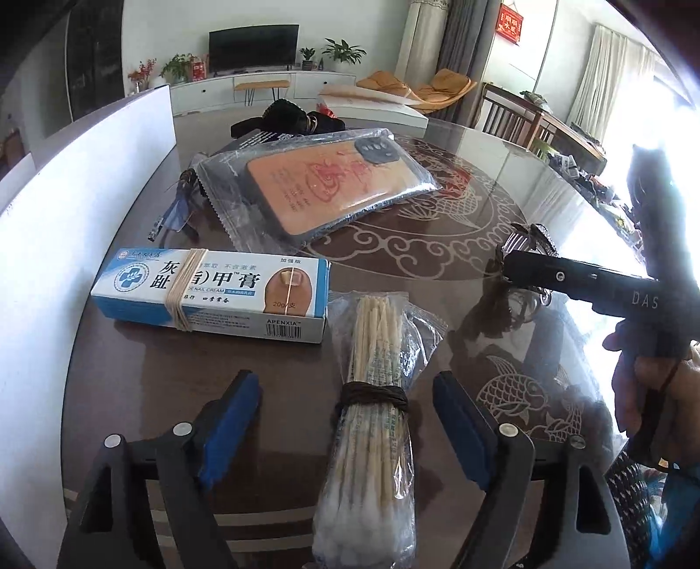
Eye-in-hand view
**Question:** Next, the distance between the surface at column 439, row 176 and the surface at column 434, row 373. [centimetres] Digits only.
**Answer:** 24.4

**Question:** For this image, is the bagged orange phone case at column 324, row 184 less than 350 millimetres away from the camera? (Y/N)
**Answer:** Y

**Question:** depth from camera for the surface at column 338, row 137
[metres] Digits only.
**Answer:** 0.206

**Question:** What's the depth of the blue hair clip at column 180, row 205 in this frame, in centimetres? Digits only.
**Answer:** 17.7

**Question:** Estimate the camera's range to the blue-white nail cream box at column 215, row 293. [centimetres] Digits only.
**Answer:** 11.3

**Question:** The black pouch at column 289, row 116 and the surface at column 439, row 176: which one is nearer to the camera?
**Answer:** black pouch at column 289, row 116

